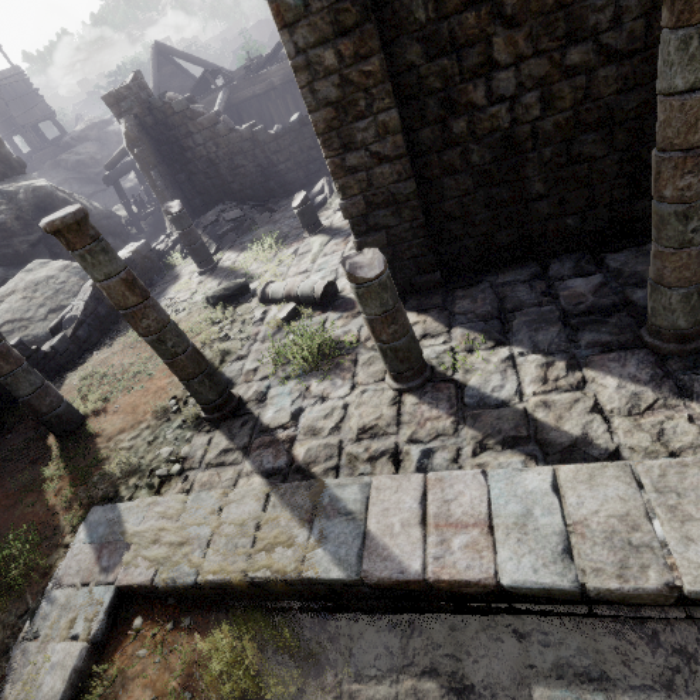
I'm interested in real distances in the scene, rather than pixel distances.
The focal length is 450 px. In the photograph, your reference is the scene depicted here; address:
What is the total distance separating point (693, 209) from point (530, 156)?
321 cm

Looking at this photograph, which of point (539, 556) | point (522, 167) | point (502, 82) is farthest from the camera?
point (522, 167)

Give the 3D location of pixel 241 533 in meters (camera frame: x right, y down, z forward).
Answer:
(-1.33, 2.25, 5.42)

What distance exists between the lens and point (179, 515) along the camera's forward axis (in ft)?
19.7

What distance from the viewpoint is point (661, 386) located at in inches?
215

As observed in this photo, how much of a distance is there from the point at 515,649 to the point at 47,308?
1602 centimetres

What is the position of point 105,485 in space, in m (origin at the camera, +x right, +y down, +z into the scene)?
(-4.05, 2.24, 7.29)

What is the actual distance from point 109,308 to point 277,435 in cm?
944

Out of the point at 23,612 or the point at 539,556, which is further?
the point at 23,612

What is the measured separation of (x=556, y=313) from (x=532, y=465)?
9.52 feet

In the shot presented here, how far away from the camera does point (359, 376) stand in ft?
24.8

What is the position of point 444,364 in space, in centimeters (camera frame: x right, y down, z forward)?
(142, 24, 694)

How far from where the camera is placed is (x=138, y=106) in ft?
54.5

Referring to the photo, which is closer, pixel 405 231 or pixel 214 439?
pixel 214 439

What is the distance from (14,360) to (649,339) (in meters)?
10.1

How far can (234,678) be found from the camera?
4.54 m

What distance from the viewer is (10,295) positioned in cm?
1509

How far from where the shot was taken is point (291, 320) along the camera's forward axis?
32.0ft

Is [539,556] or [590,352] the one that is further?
[590,352]

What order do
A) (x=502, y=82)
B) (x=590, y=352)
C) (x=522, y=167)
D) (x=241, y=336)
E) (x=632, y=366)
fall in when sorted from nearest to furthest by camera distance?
1. (x=632, y=366)
2. (x=590, y=352)
3. (x=502, y=82)
4. (x=522, y=167)
5. (x=241, y=336)

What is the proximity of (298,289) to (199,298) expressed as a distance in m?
4.51

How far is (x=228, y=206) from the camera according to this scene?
17.4m

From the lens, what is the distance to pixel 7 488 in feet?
25.4
